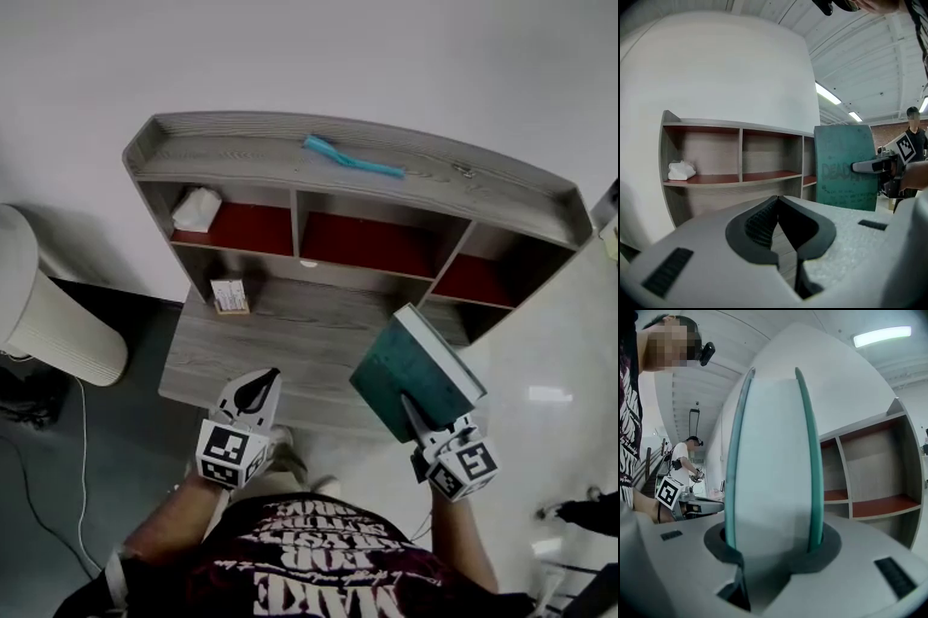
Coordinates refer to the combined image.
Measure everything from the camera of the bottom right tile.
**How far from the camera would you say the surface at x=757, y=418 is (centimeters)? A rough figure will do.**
7 centimeters.

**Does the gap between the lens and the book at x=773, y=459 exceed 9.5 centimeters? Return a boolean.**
false

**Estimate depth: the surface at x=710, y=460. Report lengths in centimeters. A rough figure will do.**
The surface at x=710, y=460 sits about 258 centimeters away.

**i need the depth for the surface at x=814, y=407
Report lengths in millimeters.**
417 millimeters from the camera.

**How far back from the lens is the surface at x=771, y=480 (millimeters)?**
About 64 millimeters.

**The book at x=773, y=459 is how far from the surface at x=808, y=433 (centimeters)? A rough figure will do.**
It comes to 4 centimeters.

